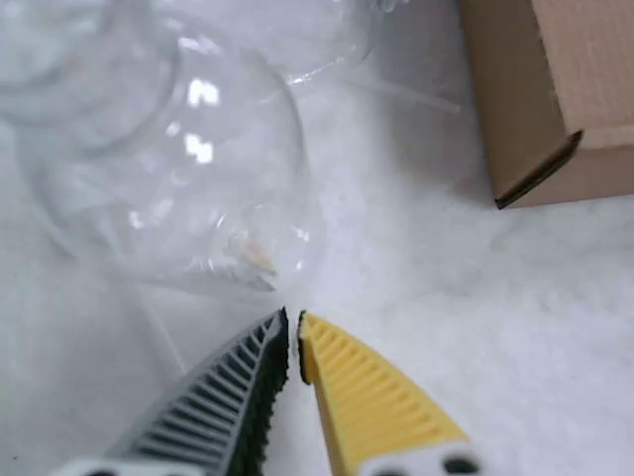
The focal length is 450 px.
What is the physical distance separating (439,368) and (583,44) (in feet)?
0.34

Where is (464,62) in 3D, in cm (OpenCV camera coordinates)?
(5.5, -6.1, 16.0)

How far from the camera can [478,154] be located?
15.6 cm

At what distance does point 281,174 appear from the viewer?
0.15 meters

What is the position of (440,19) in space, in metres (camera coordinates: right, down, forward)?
(0.046, -0.076, 0.159)

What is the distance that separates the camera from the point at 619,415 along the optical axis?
142 mm

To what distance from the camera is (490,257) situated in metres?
0.15

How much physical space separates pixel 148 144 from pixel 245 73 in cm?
4.1

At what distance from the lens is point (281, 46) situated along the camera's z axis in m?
0.15

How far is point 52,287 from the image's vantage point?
15.4 centimetres

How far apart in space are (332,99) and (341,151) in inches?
0.70

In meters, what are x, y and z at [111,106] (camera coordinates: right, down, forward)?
(-0.067, -0.043, 0.152)

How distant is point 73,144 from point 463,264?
13.7 cm

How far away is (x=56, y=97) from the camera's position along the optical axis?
6.06 inches

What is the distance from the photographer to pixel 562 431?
14.1 cm

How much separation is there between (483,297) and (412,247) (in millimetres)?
28

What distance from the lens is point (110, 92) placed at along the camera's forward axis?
0.15 meters

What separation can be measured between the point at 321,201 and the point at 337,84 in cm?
4.1
